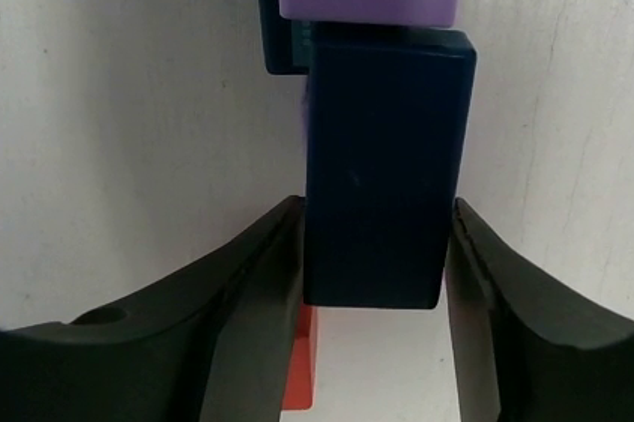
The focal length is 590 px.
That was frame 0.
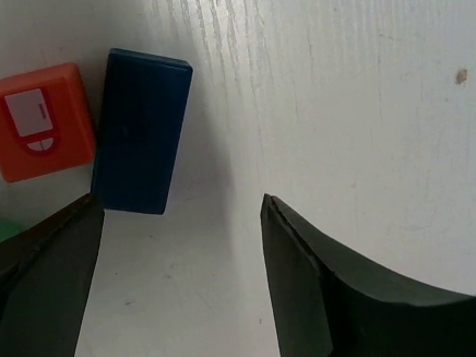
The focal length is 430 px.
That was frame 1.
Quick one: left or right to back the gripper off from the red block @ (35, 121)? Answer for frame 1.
right
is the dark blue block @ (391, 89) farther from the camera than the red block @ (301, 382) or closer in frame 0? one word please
closer
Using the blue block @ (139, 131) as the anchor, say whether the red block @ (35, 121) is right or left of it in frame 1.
left
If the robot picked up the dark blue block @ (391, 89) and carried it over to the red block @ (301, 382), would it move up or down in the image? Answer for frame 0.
down
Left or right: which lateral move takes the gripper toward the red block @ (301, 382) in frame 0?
left
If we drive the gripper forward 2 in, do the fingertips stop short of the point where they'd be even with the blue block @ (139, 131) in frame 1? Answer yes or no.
no
